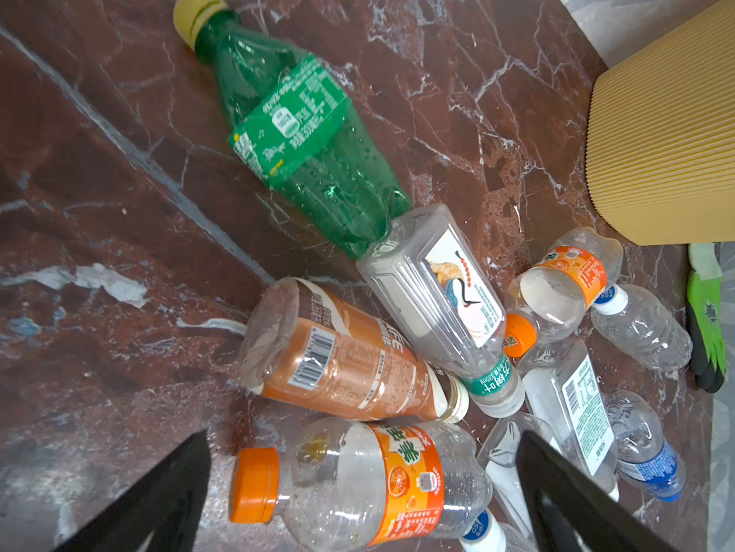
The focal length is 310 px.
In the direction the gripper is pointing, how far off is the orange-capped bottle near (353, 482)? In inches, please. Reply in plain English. 1.4 inches or so.
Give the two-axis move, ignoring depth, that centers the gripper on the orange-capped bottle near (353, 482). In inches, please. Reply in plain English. 0.1 inches left and 2.8 inches down in the tool frame.
